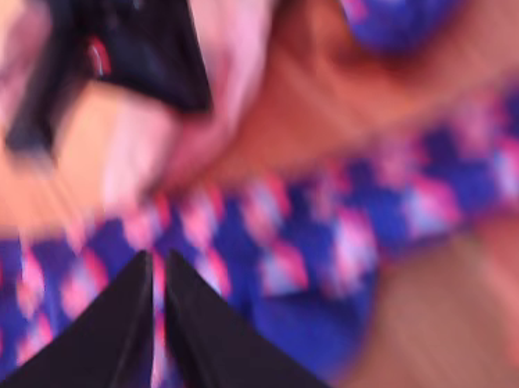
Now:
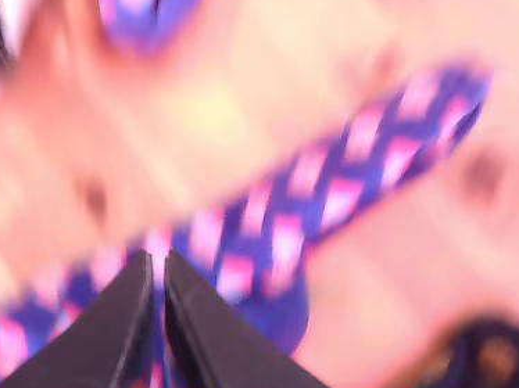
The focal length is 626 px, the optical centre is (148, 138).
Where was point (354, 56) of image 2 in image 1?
out of view
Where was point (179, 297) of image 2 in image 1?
on the gripper
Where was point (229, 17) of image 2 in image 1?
out of view
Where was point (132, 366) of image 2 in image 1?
on the gripper
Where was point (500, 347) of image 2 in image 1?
out of view
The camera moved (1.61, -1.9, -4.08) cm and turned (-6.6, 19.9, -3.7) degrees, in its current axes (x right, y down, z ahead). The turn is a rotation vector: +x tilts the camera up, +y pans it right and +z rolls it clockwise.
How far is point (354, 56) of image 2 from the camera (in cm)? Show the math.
In image 1: out of view, so can't triangulate
Estimated depth ≈ 32.0 cm
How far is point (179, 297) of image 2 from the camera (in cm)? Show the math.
In image 1: it moves with the camera, so can't triangulate
Estimated depth ≈ 10.7 cm
